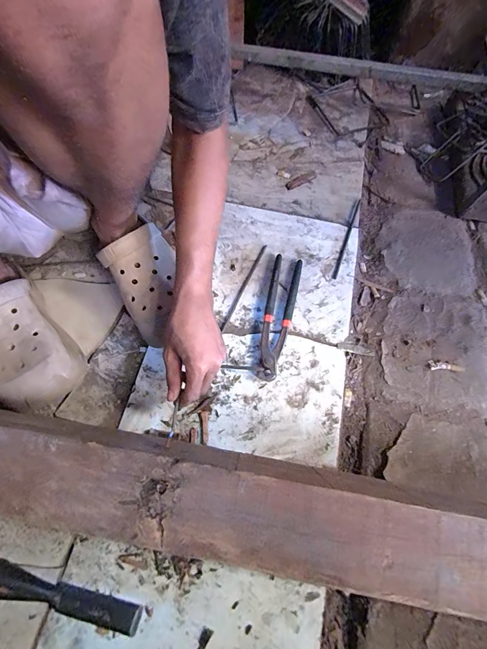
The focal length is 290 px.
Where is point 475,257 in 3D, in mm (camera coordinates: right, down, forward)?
(443, -129, 562)

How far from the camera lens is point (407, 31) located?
756 millimetres

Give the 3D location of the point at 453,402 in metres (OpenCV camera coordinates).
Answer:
(0.315, 0.116, 0.441)

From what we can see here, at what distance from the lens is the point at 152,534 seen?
268mm

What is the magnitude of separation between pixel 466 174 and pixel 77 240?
79.3 centimetres

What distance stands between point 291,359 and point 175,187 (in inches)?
11.56

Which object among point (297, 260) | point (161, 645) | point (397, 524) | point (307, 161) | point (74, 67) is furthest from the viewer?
point (307, 161)

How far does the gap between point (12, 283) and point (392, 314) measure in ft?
1.893

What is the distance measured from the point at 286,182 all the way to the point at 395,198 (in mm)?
239

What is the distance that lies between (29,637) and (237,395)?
0.354m

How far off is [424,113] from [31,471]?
103.3 centimetres

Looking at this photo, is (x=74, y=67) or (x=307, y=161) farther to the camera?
(x=307, y=161)

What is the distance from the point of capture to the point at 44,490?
27.9 centimetres

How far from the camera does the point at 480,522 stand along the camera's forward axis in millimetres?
265

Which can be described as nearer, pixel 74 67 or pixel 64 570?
pixel 74 67

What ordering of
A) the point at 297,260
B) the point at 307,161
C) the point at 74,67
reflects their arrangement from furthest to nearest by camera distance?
1. the point at 307,161
2. the point at 297,260
3. the point at 74,67

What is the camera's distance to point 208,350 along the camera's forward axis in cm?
34.4

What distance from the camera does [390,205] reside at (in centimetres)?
62.1

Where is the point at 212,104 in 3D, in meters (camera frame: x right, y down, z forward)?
(-0.032, -0.223, 0.298)

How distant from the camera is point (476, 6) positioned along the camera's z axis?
677 mm

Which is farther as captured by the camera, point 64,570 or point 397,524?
point 64,570

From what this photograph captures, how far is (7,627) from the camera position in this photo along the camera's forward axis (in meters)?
0.332

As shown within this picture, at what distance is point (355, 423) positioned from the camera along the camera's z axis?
444mm
